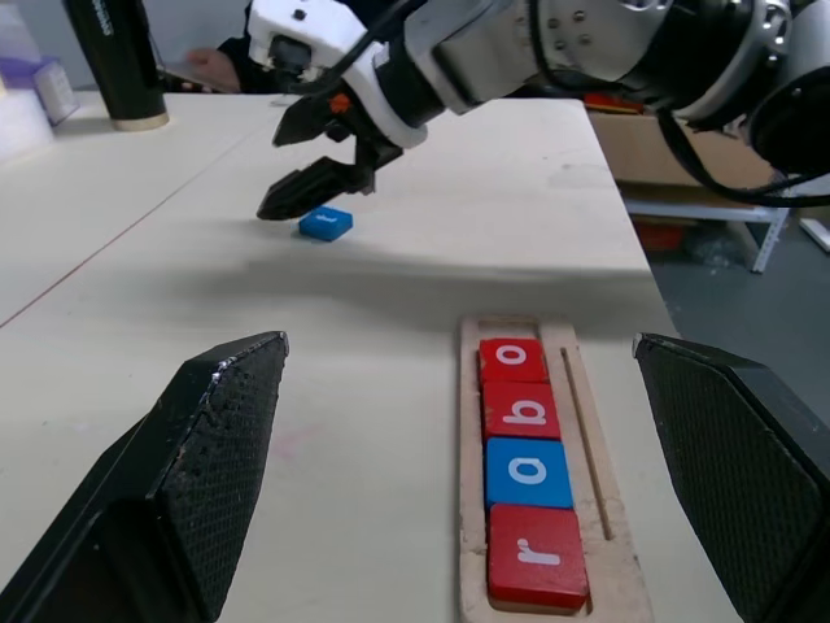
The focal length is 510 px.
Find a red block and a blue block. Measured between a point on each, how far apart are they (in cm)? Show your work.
Red block: pixel (534, 552), depth ≈ 17.0 cm
Blue block: pixel (525, 467), depth ≈ 19.9 cm
Offset in the image plane ≈ 2.0 cm
Depth offset = 19.9 − 17.0 = 2.9 cm
Distance = √(offset in the image plane² + depth offset²) = √(2.0² + 2.9²) = 3.5 cm
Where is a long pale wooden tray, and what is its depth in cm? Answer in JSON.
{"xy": [617, 600], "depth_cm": 16.3}
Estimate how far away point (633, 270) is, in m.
0.342
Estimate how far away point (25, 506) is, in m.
0.199
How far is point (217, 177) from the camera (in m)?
0.482
